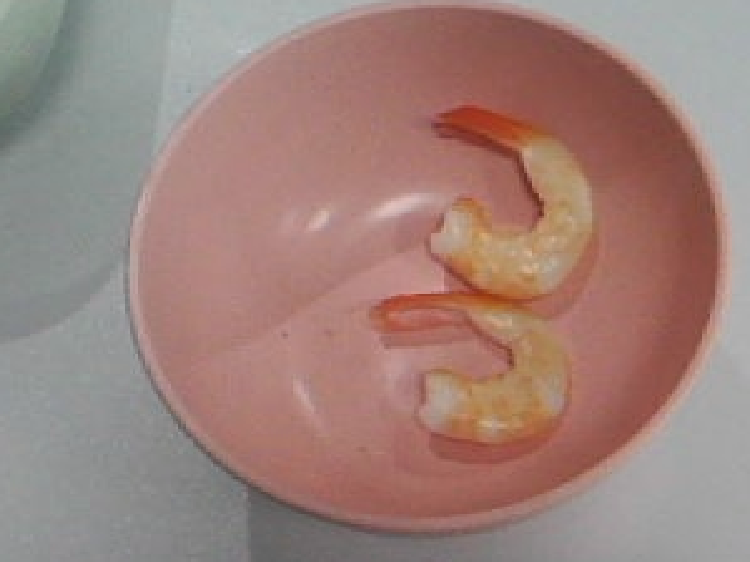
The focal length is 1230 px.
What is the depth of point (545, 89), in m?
0.312
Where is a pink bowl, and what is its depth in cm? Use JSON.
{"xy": [297, 191], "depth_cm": 32.1}
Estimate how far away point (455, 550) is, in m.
0.308
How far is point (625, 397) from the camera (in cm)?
29.3
